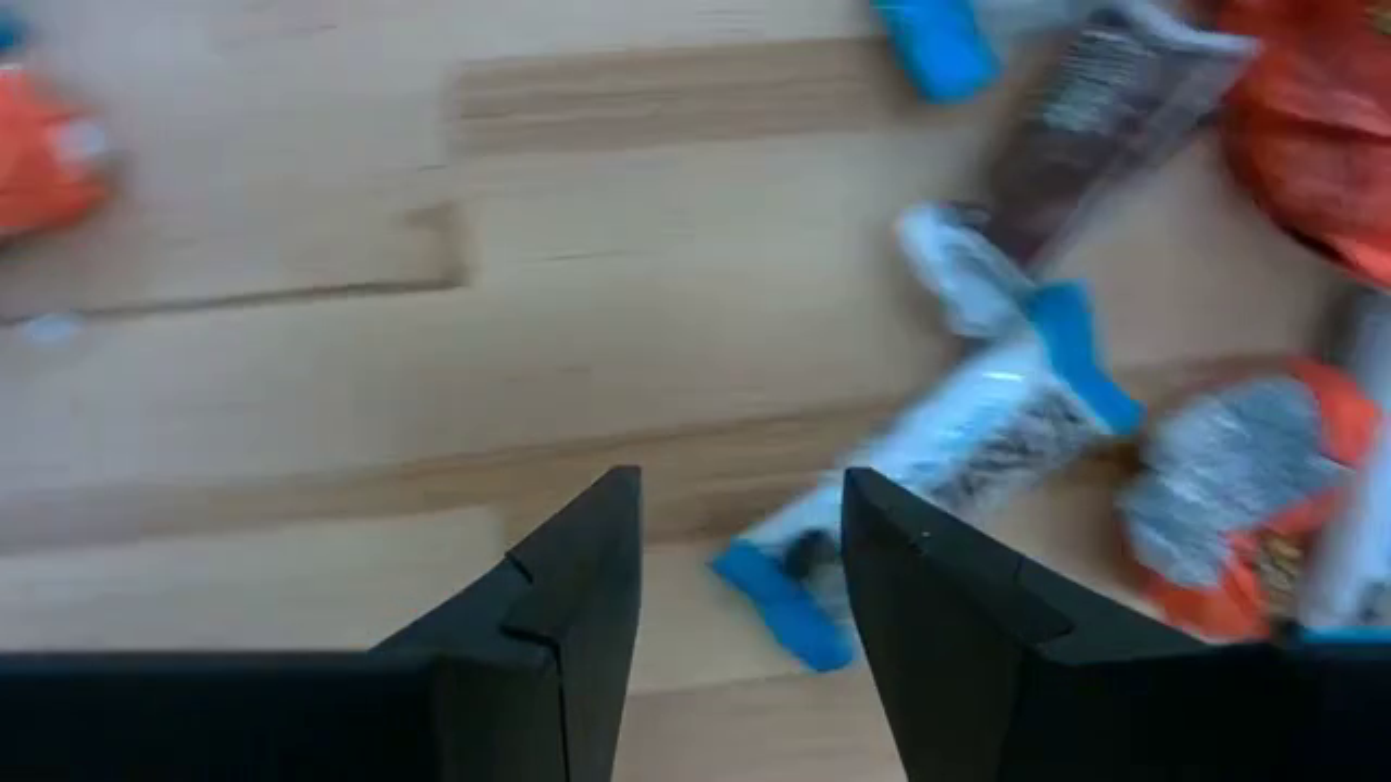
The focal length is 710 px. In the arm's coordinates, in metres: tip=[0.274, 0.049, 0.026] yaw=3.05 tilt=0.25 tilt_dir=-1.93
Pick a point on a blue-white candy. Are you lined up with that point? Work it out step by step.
Blue-white candy: pixel (955, 461)
Spot straight below the gripper: (730, 455)
Error right in the picture ≈ 0.042 m
Error up in the picture ≈ 0.001 m
Picture right, in the arm's axes = (cos(yaw), sin(yaw)) = (cos(3.05), sin(3.05)) = (-0.996, 0.091)
Picture up, in the arm's axes = (-sin(yaw), cos(yaw)) = (-0.091, -0.996)
Move = error right × picture right + error up × picture up = 0.042 × (-0.996, 0.091) + 0.001 × (-0.091, -0.996) = (-0.042, 0.003) m
New position = tip + move = (0.274, 0.049) + (-0.042, 0.003) = (0.232, 0.052) m
Length of the move = √((-0.042)² + 0.003²) = 0.042 m
Lined up (within 0.02 m)? 0.042 ≥ 0.02, so no
